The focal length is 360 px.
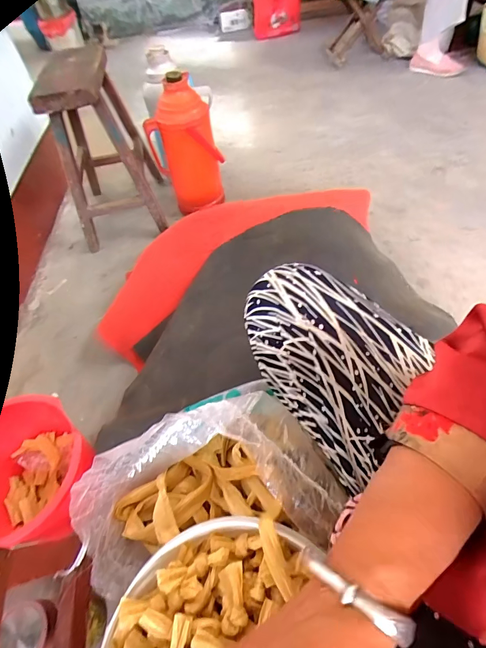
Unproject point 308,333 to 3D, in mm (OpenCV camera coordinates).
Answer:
(66, 9, 363)

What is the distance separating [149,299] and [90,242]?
44.9cm

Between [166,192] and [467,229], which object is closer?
[467,229]

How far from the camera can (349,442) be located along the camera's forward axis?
0.368m

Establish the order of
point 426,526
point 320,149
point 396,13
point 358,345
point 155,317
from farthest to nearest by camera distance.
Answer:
point 396,13 > point 320,149 > point 155,317 > point 358,345 > point 426,526

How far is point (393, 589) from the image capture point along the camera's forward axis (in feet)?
0.543

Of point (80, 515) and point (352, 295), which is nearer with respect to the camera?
point (352, 295)

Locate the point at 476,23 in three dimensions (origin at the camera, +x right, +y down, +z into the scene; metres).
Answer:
(1.195, -1.540, 1.842)

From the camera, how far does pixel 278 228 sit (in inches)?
28.28

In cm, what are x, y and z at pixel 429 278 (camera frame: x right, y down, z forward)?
(49.2, -12.1, 94.7)

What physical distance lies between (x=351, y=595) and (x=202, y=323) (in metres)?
0.548

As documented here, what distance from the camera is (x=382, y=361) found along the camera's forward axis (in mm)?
346

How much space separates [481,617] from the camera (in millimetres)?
176

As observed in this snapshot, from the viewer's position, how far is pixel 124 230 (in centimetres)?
124.2

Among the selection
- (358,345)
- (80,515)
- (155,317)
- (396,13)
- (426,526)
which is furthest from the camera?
(396,13)

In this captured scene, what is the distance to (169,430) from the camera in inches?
18.86

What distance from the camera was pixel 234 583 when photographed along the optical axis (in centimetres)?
36.3

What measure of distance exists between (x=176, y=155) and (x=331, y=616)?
3.722 ft

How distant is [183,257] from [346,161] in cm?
81.2

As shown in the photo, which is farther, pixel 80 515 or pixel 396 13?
pixel 396 13

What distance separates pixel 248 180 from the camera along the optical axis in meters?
1.250

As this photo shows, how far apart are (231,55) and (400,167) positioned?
1787 millimetres

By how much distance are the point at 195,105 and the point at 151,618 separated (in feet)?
3.543
